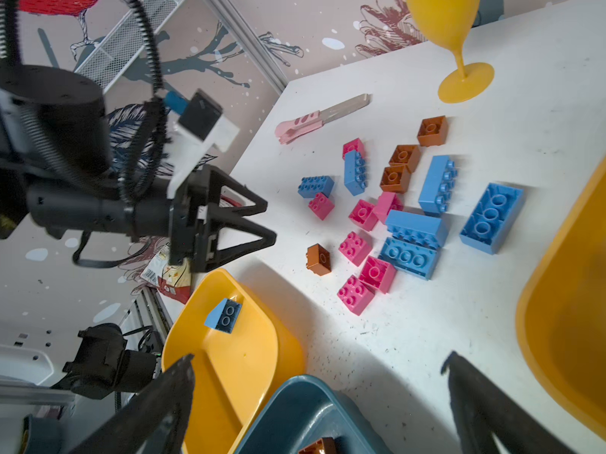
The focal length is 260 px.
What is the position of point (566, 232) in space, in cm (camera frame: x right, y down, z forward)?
(18.3, 0.3, 16.4)

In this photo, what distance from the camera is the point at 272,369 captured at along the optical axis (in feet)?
0.897

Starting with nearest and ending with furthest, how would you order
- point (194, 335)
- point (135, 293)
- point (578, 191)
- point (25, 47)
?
point (578, 191)
point (194, 335)
point (25, 47)
point (135, 293)

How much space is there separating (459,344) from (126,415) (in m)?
0.258

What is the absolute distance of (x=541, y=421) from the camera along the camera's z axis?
0.177m

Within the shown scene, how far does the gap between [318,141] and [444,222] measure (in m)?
0.336

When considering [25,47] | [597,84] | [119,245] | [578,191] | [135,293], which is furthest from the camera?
[135,293]

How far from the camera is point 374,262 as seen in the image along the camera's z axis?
31.5cm

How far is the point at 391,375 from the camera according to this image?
257 millimetres

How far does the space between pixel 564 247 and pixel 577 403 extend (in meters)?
0.091

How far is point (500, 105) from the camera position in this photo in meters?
0.313

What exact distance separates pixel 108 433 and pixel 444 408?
0.252 metres

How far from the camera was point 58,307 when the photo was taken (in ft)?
2.241

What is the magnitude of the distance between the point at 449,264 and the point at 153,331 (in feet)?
2.044

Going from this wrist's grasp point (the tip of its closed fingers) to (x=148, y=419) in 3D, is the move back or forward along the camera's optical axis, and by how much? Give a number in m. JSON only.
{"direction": "back", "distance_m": 0.021}

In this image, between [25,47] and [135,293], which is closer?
[25,47]

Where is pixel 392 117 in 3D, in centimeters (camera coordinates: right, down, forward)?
(15.9, -18.1, 43.5)

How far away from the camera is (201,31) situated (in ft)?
2.354

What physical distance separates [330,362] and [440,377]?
0.404ft

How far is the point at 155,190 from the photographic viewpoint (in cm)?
25.4

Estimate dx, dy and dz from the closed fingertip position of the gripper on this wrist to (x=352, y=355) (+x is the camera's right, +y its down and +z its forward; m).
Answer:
(0.051, 0.089, 0.199)

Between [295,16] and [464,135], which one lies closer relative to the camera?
[464,135]

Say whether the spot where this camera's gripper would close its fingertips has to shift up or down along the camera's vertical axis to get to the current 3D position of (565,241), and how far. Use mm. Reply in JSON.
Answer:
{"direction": "up", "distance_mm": 39}

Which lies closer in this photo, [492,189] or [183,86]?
[492,189]

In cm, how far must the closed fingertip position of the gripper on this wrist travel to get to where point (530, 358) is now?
14.9

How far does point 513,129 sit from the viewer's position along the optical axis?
287mm

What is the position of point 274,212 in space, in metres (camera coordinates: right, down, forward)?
(-0.058, -0.029, 0.533)
